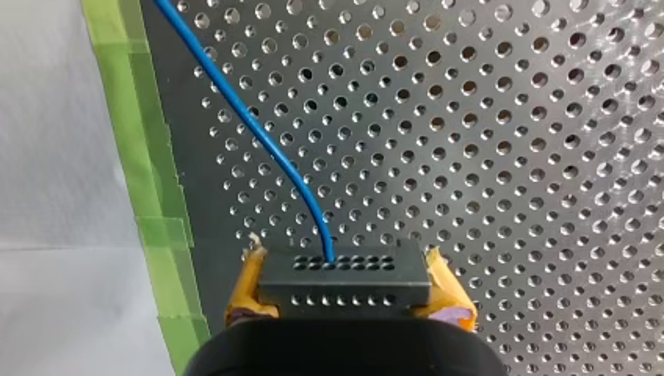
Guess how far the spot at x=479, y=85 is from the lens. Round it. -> That's 0.29 m.
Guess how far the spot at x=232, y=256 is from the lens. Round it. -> That's 0.37 m.
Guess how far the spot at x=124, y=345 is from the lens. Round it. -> That's 0.43 m.
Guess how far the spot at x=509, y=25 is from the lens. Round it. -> That's 0.27 m.
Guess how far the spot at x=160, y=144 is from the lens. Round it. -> That's 0.34 m.
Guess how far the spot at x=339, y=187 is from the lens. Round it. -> That's 0.33 m.
